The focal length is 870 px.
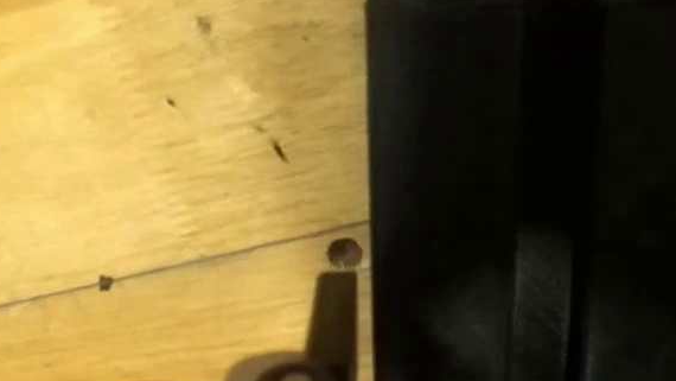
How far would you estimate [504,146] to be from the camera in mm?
139

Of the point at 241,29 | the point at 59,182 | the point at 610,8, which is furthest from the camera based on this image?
the point at 59,182

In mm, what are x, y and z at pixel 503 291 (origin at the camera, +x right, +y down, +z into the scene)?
(28, 17, 146)

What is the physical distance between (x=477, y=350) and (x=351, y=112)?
9.0 cm

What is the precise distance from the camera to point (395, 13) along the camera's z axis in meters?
0.134

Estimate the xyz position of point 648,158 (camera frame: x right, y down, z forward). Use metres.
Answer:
(0.051, -0.005, 0.140)

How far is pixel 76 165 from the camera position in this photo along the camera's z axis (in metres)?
0.239

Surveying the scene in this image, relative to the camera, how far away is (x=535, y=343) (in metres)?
0.158

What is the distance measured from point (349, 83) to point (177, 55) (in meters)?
0.044

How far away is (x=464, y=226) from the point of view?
0.143 meters

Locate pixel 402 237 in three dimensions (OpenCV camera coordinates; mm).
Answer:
(11, 8, 145)

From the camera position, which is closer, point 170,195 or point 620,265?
point 620,265

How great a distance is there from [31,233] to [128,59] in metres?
0.060

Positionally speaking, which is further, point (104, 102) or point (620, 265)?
point (104, 102)

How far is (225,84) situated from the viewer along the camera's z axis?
8.85 inches

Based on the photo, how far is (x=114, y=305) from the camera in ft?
0.827

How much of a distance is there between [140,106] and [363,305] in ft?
0.259

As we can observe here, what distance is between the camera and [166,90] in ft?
0.747

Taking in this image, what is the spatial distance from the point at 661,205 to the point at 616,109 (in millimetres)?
19

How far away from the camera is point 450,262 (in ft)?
0.476

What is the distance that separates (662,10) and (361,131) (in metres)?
0.102

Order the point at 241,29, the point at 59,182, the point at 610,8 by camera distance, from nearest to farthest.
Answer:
1. the point at 610,8
2. the point at 241,29
3. the point at 59,182

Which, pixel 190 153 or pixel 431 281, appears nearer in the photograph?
pixel 431 281
